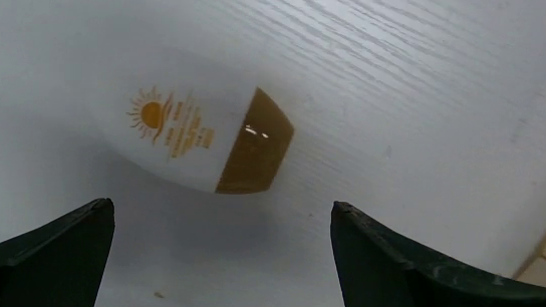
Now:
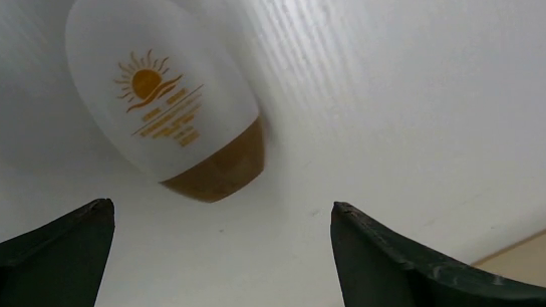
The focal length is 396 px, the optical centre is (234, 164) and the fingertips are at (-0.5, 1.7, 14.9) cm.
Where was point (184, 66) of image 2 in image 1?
[170, 83]
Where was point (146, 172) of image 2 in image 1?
[189, 185]
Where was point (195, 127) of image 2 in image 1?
[206, 126]
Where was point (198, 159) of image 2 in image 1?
[225, 154]
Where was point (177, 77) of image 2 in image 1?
[169, 95]
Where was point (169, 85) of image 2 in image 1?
[167, 105]
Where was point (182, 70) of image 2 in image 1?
[170, 87]
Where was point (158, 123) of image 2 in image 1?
[178, 140]
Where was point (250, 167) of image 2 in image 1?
[277, 135]
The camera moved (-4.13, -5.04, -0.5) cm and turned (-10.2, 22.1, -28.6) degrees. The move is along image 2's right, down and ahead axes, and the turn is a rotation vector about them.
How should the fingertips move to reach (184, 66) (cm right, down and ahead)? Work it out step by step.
In image 1: (170, 83)
Lens distortion: small
Corrected for the turn = (170, 83) rotated by (10.2, -22.1, 28.6) degrees = (70, -76)
Disparity in y = -76 - 66 = -142 px
Pixels from centre = -76 - 164 = -240 px
Depth = (focal length · move down - pixels from centre · move ahead) / disparity = (396 · (-5.04) - (-240) · (-0.5)) / (-142) = (-1995.84 - 120) / (-142) = -2115.84 / (-142) = 14.9 cm
Right of the camera = (x - centre x) · depth / focal length = (184 - 234) · 14.9 / 396 = -1.9 cm
Down from the camera = (y - centre y) · depth / focal length = (66 - 164) · 14.9 / 396 = -3.7 cm
Offset = (right, down, depth) - fingertips = (-1.9, -3.7, 14.9) - (-0.5, 1.7, 14.9) = (-1.4, -5.4, 0.0) cm
If I closed now, would that point be between the fingertips? no
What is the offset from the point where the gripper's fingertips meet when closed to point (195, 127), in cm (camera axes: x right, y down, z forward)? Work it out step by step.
In image 1: (206, 126)
Lens distortion: small
Corrected for the turn = (206, 126) rotated by (10.2, -22.1, 28.6) degrees = (87, -4)
Disparity in y = -4 - 127 = -131 px
Pixels from centre = -4 - 164 = -168 px
Depth = (focal length · move down - pixels from centre · move ahead) / disparity = (396 · (-5.04) - (-168) · (-0.5)) / (-131) = (-1995.84 - 84) / (-131) = -2079.84 / (-131) = 15.9 cm
Right of the camera = (x - centre x) · depth / focal length = (195 - 234) · 15.9 / 396 = -1.6 cm
Down from the camera = (y - centre y) · depth / focal length = (127 - 164) · 15.9 / 396 = -1.5 cm
Offset = (right, down, depth) - fingertips = (-1.6, -1.5, 15.9) - (-0.5, 1.7, 14.9) = (-1.1, -3.2, 1.0) cm
If I closed now, would that point be between the fingertips? no
